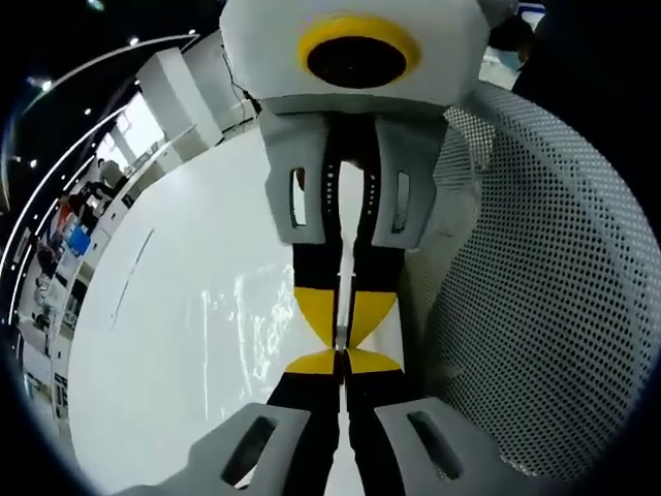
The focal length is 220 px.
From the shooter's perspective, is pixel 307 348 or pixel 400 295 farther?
pixel 400 295

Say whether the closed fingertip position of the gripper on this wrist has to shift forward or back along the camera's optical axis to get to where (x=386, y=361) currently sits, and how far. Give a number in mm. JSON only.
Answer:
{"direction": "back", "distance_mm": 35}

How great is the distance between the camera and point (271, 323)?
0.682 ft

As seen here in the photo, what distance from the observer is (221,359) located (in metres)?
0.193

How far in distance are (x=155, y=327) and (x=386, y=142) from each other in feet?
1.266

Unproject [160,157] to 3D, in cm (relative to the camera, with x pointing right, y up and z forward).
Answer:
(-241.5, 125.1, 208.2)

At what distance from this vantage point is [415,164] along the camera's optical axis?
0.087 m

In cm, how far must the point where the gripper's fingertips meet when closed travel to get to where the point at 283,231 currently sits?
6.6

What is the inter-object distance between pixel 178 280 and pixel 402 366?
34.3 cm

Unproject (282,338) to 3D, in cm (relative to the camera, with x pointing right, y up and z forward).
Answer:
(-5.2, -8.7, 19.5)

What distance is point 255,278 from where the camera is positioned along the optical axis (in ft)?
0.817

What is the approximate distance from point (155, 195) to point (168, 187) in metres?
0.115

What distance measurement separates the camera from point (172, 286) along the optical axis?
28.4cm

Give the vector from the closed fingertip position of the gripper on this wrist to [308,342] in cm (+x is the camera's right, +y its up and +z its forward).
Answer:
(-2.3, -3.6, 6.3)

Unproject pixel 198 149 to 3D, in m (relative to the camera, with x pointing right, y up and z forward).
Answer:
(-2.699, 1.948, 3.352)

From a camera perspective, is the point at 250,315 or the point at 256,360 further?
the point at 250,315

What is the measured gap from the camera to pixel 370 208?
0.102 metres

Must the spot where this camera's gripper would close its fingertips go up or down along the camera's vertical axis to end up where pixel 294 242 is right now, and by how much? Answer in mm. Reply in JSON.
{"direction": "up", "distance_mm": 54}

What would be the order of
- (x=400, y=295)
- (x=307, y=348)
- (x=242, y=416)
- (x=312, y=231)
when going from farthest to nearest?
1. (x=400, y=295)
2. (x=307, y=348)
3. (x=312, y=231)
4. (x=242, y=416)

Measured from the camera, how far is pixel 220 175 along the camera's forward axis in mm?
487

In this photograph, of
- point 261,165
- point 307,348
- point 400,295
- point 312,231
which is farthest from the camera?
point 261,165

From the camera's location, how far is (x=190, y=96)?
275.2cm

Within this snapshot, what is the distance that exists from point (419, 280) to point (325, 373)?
0.151 meters

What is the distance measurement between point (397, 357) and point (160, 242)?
1.714 ft

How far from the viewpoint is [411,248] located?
102mm

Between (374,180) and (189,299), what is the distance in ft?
0.978

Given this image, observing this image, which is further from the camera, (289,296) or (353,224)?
(353,224)
